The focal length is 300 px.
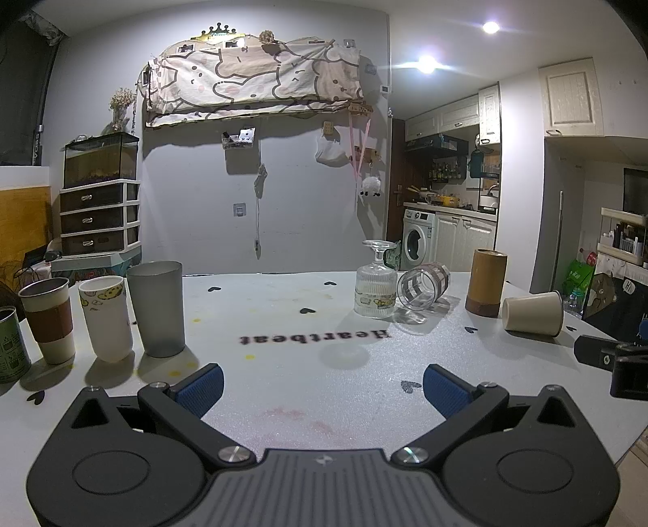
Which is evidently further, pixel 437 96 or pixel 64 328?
pixel 437 96

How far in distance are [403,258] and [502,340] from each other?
2999 millimetres

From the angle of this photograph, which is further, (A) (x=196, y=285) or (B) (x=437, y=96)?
(B) (x=437, y=96)

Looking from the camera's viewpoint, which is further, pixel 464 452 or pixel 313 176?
pixel 313 176

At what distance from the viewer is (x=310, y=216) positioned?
128.3cm

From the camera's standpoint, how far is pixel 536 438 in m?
0.053

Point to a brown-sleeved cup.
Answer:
(48, 320)

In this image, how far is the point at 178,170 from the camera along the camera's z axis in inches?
43.46

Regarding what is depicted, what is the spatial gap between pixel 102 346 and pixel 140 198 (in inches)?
42.38

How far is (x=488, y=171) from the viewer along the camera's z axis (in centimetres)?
193.6

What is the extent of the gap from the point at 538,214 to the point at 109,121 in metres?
2.358

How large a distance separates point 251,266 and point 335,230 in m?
0.404

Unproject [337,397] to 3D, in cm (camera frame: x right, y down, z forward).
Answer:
(1.4, 10.3, 29.4)

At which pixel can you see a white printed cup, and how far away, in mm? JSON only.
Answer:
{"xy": [105, 318], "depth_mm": 287}

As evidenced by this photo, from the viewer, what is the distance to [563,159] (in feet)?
4.356

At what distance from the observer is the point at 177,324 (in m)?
0.347

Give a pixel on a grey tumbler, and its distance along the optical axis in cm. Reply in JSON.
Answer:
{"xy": [157, 307], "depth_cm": 32.0}

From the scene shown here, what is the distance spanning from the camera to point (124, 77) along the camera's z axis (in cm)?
87.5

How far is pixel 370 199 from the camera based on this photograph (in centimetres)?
130.3

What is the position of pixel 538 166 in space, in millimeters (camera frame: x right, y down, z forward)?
(1317, -798, 1381)
